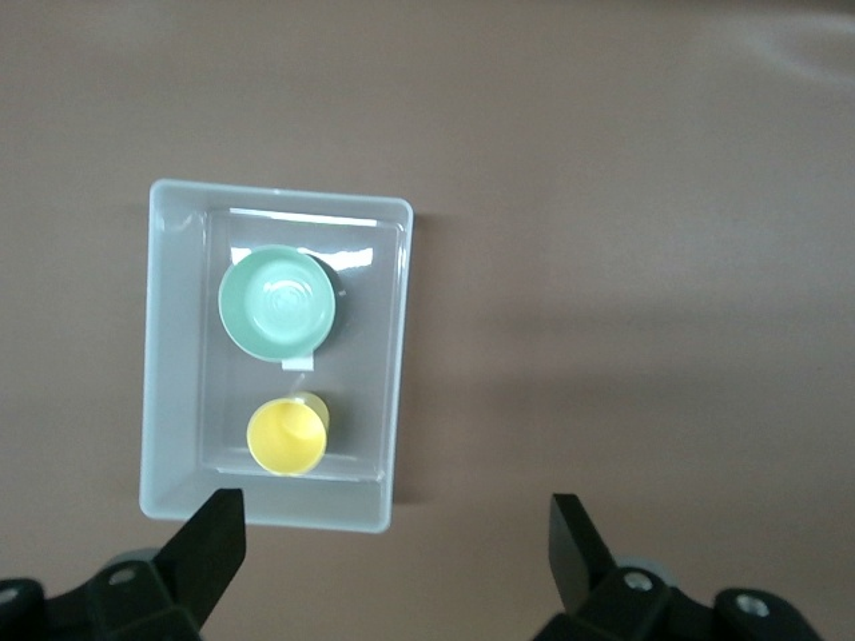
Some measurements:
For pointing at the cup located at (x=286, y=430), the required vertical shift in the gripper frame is down.
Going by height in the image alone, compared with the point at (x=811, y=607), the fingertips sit higher.
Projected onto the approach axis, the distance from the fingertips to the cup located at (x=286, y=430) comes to 37.5 cm.
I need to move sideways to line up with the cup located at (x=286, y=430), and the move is 14.3 cm left.
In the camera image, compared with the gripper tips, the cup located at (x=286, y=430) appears higher.
